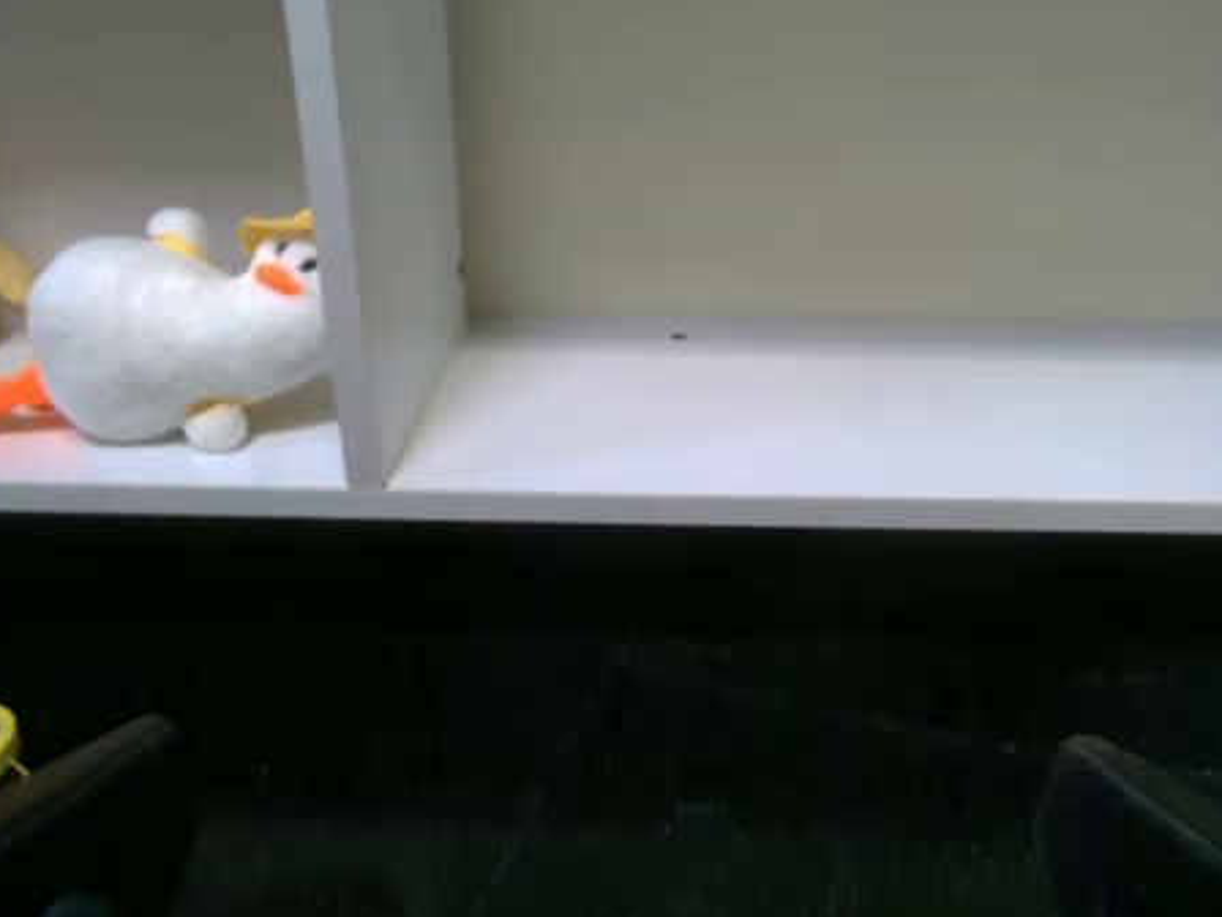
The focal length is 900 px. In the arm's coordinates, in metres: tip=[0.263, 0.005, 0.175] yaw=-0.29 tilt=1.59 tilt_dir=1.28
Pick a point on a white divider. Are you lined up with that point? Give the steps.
White divider: pixel (364, 9)
Where the gripper would land, going straight down: below the picture
Offset right in the picture ~ -0.089 m
Offset up in the picture ~ 0.256 m
Picture right, in the arm's axes = (cos(yaw), sin(yaw)) = (cos(-0.29), sin(-0.29)) = (0.958, -0.286)
Picture up, in the arm's axes = (-sin(yaw), cos(yaw)) = (0.286, 0.958)
Move = offset right * picture right + offset up * picture up = -0.089 * (0.958, -0.286) + 0.256 * (0.286, 0.958) = (-0.012, 0.271) m
Target = tip + move = (0.263, 0.005) + (-0.012, 0.271) = (0.251, 0.276) m
Distance to move = sqrt((-0.012)**2 + 0.271**2) = 0.271 m
Lined up (within 0.02 m)? 0.271 >= 0.02, so no
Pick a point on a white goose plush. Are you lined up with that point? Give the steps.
White goose plush: pixel (175, 339)
Where the gripper would land, going straight down: below the picture
Offset right in the picture ~ -0.164 m
Offset up in the picture ~ 0.227 m
Picture right, in the arm's axes = (cos(yaw), sin(yaw)) = (cos(-0.29), sin(-0.29)) = (0.958, -0.286)
Picture up, in the arm's axes = (-sin(yaw), cos(yaw)) = (0.286, 0.958)
Move = offset right * picture right + offset up * picture up = -0.164 * (0.958, -0.286) + 0.227 * (0.286, 0.958) = (-0.092, 0.264) m
Target = tip + move = (0.263, 0.005) + (-0.092, 0.264) = (0.171, 0.269) m
Distance to move = sqrt((-0.092)**2 + 0.264**2) = 0.280 m
Lined up (within 0.02 m)? 0.280 >= 0.02, so no
